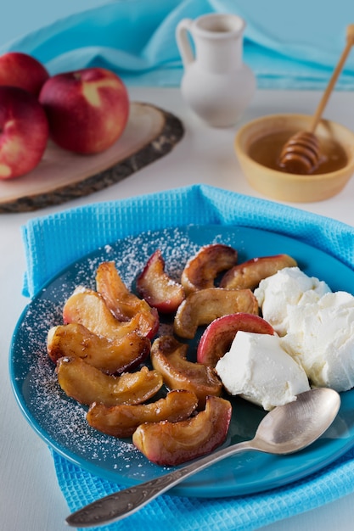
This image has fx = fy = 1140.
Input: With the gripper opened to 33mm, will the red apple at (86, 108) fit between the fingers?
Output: nope
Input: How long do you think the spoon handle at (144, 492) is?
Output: Around 108mm long.
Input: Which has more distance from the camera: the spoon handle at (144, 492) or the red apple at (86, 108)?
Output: Looks like the red apple.
